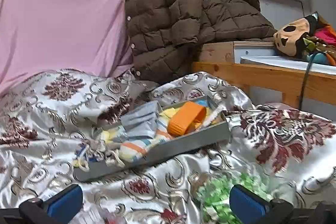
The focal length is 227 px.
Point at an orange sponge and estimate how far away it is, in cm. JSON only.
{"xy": [187, 120], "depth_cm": 46.1}
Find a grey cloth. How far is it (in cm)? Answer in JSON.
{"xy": [141, 120], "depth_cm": 47.6}
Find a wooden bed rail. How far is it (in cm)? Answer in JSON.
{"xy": [310, 90], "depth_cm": 38.5}
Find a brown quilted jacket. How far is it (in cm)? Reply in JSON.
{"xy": [182, 11], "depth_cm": 76.1}
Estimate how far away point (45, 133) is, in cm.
69.6
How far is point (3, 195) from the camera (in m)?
0.407
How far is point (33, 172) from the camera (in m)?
0.552
